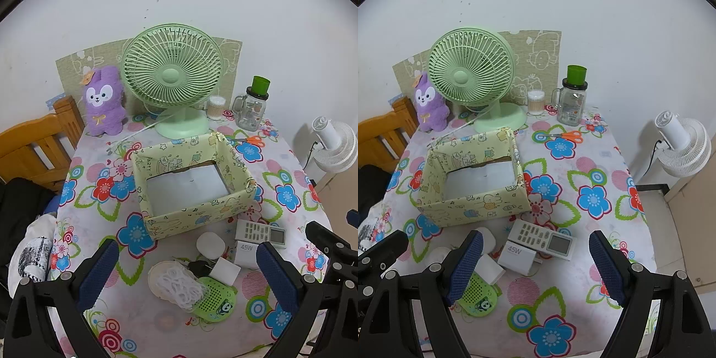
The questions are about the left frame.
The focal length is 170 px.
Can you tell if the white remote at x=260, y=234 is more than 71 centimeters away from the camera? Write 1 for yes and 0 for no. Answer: 0
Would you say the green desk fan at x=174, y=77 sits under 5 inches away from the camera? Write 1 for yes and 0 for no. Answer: 0
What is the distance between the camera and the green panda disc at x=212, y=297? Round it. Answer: approx. 24 centimeters
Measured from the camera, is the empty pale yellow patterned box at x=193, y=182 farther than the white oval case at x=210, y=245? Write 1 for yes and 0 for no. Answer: 1
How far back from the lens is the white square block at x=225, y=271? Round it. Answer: approx. 25 centimeters
